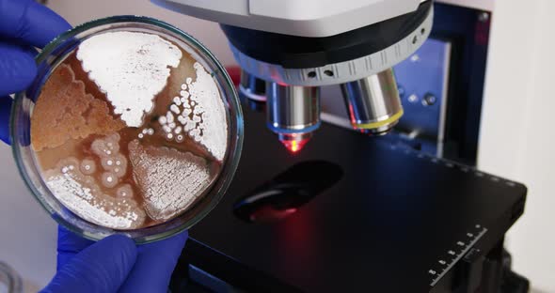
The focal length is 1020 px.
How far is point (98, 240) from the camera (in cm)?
43.1
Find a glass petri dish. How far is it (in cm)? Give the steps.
Location: (55, 61)
Edge pixels: (12, 117), (242, 138)
Span in pixels = √((242 − 12)² + (138 − 117)²) = 231 px
Actual span ≈ 9.4 cm
Depth = focal length × actual span / span in pixels = 1020 × 9.4 / 231 = 41.5 cm
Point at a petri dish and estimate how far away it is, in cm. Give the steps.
Location: (127, 129)
Edge pixels: (12, 123), (242, 136)
Span in pixels = √((242 − 12)² + (136 − 123)²) = 230 px
Actual span ≈ 9.6 cm
Depth = focal length × actual span / span in pixels = 1020 × 9.6 / 230 = 42.6 cm
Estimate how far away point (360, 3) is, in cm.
40.0
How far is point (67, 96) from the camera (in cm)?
41.8
